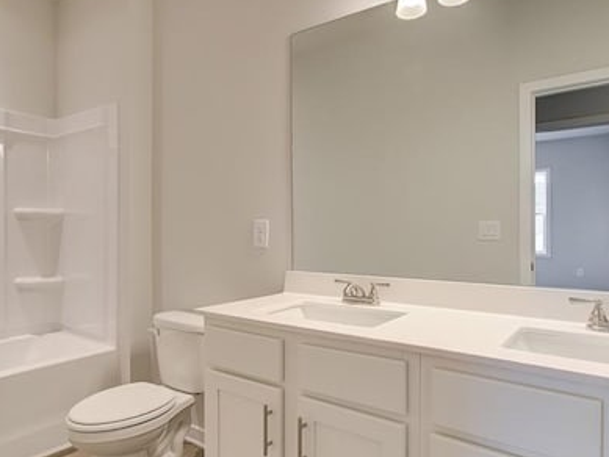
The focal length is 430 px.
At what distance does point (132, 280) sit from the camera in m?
2.38

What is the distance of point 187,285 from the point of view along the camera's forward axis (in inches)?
92.3

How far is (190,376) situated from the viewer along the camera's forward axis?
206 centimetres

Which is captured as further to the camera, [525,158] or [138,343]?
[138,343]

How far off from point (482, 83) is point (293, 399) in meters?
1.25

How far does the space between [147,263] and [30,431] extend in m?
1.03

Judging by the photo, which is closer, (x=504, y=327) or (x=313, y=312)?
(x=504, y=327)

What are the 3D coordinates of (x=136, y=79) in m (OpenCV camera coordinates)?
(-0.97, -0.86, 2.40)

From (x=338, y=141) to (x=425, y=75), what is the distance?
1.35 ft

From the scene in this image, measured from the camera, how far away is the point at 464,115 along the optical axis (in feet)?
5.31

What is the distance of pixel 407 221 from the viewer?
1712 millimetres

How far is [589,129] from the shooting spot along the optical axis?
141cm

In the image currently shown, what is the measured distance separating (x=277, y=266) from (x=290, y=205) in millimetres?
290

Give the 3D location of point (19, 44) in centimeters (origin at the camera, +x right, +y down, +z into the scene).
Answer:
(-188, -121, 266)

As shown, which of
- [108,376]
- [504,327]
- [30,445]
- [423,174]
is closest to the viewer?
[504,327]

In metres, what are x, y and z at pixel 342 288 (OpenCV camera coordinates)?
(0.15, 0.25, 1.82)

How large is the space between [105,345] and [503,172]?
2.25 m

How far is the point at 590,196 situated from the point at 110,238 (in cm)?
229

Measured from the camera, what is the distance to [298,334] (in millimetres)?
1295

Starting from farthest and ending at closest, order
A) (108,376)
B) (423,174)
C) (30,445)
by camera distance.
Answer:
1. (108,376)
2. (30,445)
3. (423,174)

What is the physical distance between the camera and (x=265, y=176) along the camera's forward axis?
2.05 metres

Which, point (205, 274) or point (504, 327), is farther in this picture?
point (205, 274)

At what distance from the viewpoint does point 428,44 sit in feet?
5.53
